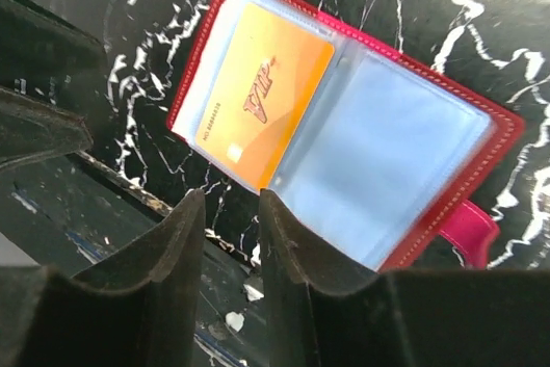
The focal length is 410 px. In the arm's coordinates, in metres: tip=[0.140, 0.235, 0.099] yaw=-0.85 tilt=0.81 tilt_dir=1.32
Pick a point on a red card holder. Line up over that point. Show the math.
Red card holder: pixel (506, 128)
Going straight down, the gripper lands at: (303, 158)
Offset right in the picture ≈ 0.086 m
Offset up in the picture ≈ 0.023 m
Picture right, in the arm's axes = (cos(yaw), sin(yaw)) = (cos(-0.85), sin(-0.85)) = (0.660, -0.751)
Picture up, in the arm's axes = (-sin(yaw), cos(yaw)) = (0.751, 0.660)
Move = offset right × picture right + offset up × picture up = 0.086 × (0.660, -0.751) + 0.023 × (0.751, 0.660) = (0.074, -0.049) m
Goal = tip + move = (0.140, 0.235) + (0.074, -0.049) = (0.214, 0.186) m
Distance to move = √(0.074² + (-0.049)²) = 0.089 m
Lined up already (within 0.02 m)? 0.089 ≥ 0.02, so no
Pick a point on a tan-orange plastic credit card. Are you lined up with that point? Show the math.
Tan-orange plastic credit card: pixel (275, 63)
Going straight down, the gripper lands at: (303, 158)
Offset right in the picture ≈ -0.016 m
Offset up in the picture ≈ 0.047 m
Picture right, in the arm's axes = (cos(yaw), sin(yaw)) = (cos(-0.85), sin(-0.85)) = (0.660, -0.751)
Picture up, in the arm's axes = (-sin(yaw), cos(yaw)) = (0.751, 0.660)
Move = offset right × picture right + offset up × picture up = -0.016 × (0.660, -0.751) + 0.047 × (0.751, 0.660) = (0.025, 0.043) m
Goal = tip + move = (0.140, 0.235) + (0.025, 0.043) = (0.165, 0.278) m
Distance to move = √(0.025² + 0.043²) = 0.050 m
Lined up (within 0.02 m)? 0.050 ≥ 0.02, so no
